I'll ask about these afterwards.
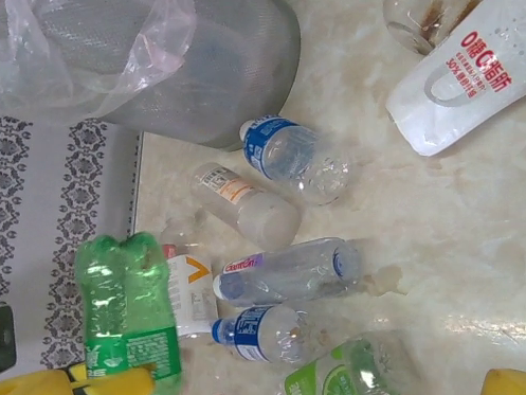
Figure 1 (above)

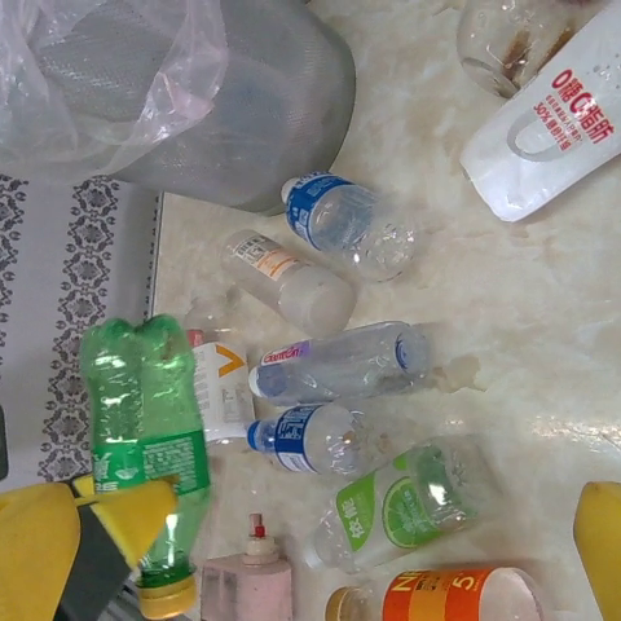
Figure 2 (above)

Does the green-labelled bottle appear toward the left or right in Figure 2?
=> Left
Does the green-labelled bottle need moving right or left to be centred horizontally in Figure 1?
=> Right
